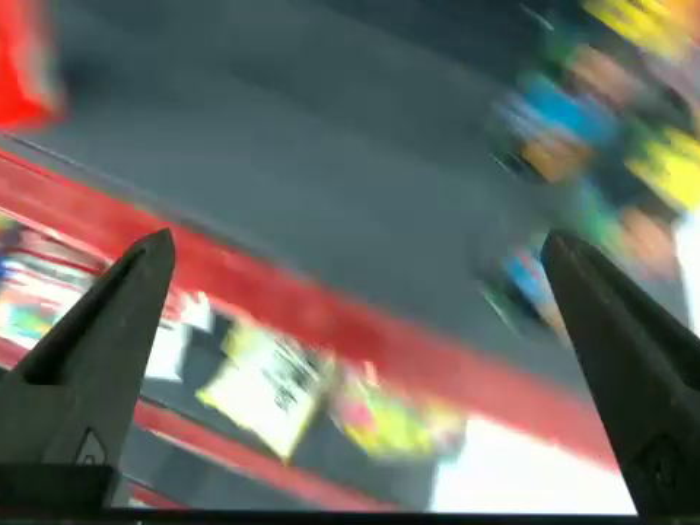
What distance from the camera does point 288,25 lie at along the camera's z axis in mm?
423

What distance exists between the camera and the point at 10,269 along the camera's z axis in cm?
61.2

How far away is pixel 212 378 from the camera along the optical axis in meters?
0.635

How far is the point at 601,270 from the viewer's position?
109 millimetres

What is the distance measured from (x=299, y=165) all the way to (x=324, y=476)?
0.454 m

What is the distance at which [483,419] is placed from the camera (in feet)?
0.967

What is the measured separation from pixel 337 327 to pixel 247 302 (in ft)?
0.179

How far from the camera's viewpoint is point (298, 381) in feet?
2.136

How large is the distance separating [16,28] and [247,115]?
14.3 centimetres

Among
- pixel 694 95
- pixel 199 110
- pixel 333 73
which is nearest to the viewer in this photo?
pixel 694 95

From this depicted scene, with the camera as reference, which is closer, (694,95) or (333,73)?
(694,95)

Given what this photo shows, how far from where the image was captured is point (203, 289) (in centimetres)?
27.7

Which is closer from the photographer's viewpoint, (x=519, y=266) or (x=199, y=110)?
(x=519, y=266)

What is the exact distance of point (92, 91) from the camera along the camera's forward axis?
12.12 inches

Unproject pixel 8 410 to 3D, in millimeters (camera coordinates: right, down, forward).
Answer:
(-51, 22, 68)

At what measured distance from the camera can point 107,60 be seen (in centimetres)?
33.1

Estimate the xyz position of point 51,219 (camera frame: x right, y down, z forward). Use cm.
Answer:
(-17.7, -2.5, 27.3)

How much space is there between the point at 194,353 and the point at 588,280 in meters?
0.613

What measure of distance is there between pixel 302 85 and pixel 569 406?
290 mm

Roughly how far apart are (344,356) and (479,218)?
0.457 feet

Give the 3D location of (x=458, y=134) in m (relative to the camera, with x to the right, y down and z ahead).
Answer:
(0.087, -0.103, 0.393)

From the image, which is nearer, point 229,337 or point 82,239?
point 82,239

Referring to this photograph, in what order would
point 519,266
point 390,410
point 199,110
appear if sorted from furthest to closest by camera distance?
point 390,410
point 199,110
point 519,266
